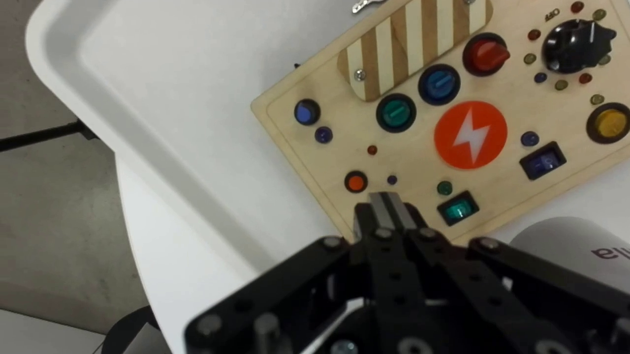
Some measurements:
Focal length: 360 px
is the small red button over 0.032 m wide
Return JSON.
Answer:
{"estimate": false}
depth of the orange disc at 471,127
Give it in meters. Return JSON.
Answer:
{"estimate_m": 0.198}
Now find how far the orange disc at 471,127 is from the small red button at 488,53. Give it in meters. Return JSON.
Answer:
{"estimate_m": 0.038}
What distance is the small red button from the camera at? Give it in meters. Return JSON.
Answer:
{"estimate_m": 0.181}
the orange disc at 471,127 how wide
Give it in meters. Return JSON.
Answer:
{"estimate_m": 0.039}
